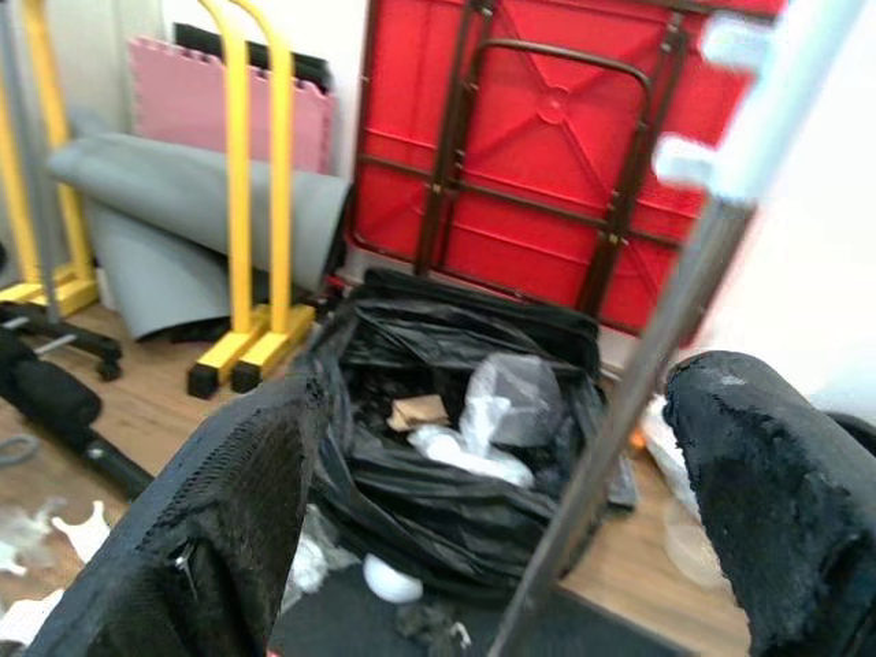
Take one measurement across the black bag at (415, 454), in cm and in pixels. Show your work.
Actual size ≈ 46.5 cm
Endpoints: (368, 552), (493, 298)
Size in pixels = √((493 − 368)² + (552 − 298)²) = 283 px
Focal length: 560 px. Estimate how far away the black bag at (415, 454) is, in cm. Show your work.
Depth = focal length × actual size / size in pixels = 560 × 46.5 / 283 = 92.0 cm
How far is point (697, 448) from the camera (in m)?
0.088
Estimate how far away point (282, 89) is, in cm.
99.9
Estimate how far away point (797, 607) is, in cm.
6.7
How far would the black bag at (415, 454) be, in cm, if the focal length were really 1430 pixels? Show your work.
Depth = focal length × actual size / size in pixels = 1430 × 46.5 / 283 = 235.0 cm
